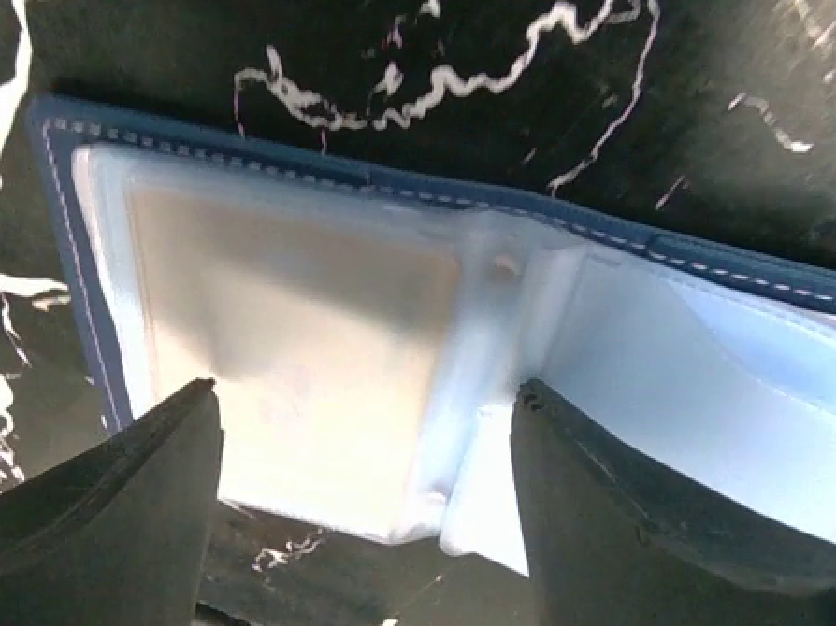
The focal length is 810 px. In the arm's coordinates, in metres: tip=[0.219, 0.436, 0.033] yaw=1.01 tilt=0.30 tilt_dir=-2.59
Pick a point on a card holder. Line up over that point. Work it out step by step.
Card holder: pixel (552, 337)
Spot straight below the gripper: (373, 366)
Offset right in the picture ~ 0.032 m
Offset up in the picture ~ 0.013 m
Picture right, in the arm's axes = (cos(yaw), sin(yaw)) = (cos(1.01), sin(1.01)) = (0.532, 0.847)
Picture up, in the arm's axes = (-sin(yaw), cos(yaw)) = (-0.847, 0.532)
Move = offset right * picture right + offset up * picture up = 0.032 * (0.532, 0.847) + 0.013 * (-0.847, 0.532) = (0.006, 0.034) m
New position = tip + move = (0.219, 0.436) + (0.006, 0.034) = (0.225, 0.470) m
Length of the move = sqrt(0.006**2 + 0.034**2) = 0.035 m
Lined up before the move (within 0.02 m)? 0.035 >= 0.02, so no
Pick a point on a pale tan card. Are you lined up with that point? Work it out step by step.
Pale tan card: pixel (300, 331)
Spot straight below the gripper: (373, 366)
Offset right in the picture ~ -0.015 m
Offset up in the picture ~ 0.006 m
Picture right, in the arm's axes = (cos(yaw), sin(yaw)) = (cos(1.01), sin(1.01)) = (0.532, 0.847)
Picture up, in the arm's axes = (-sin(yaw), cos(yaw)) = (-0.847, 0.532)
Move = offset right * picture right + offset up * picture up = -0.015 * (0.532, 0.847) + 0.006 * (-0.847, 0.532) = (-0.013, -0.010) m
New position = tip + move = (0.219, 0.436) + (-0.013, -0.010) = (0.206, 0.426) m
Length of the move = sqrt((-0.013)**2 + (-0.010)**2) = 0.016 m
Lined up (within 0.02 m)? 0.016 < 0.02, so yes
